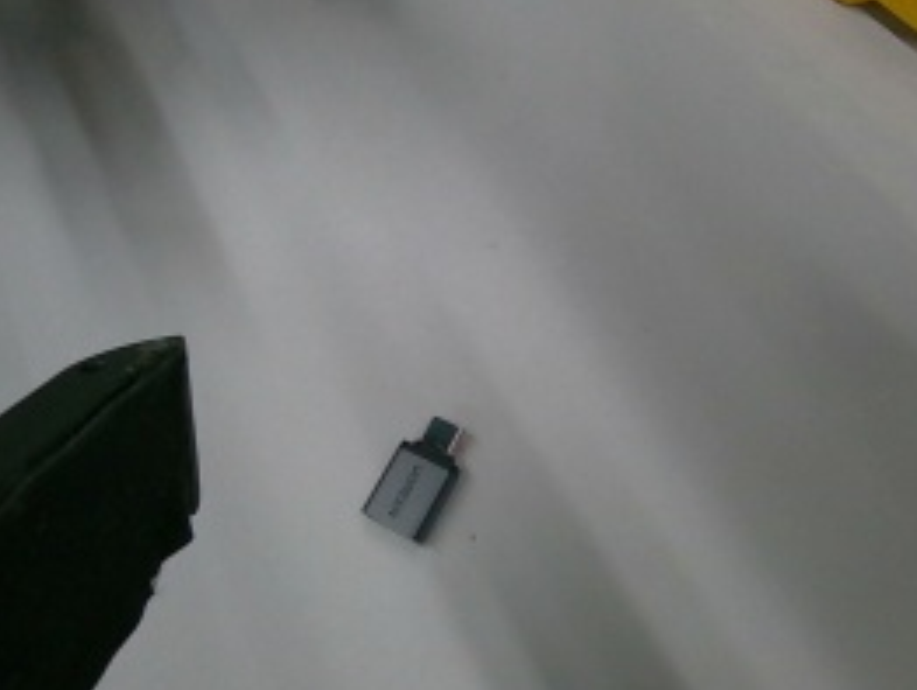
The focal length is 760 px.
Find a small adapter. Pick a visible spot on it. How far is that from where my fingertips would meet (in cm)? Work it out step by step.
Where the fingertips would meet: at (549, 348), depth ≈ 11.2 cm
Small adapter: at (404, 506), depth ≈ 16.3 cm
Ahead = object depth - fingertip depth = 16.3 - 11.2 = 5.1 cm
Right of the fingertips ≈ -2.7 cm
Down from the fingertips ≈ 3.7 cm
Total distance = √(ahead² + right² + down²) = √(5.1² + (-2.7)² + 3.7²) = 6.9 cm
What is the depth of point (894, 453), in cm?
16.2
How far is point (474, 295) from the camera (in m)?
0.19
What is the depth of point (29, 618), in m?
0.06
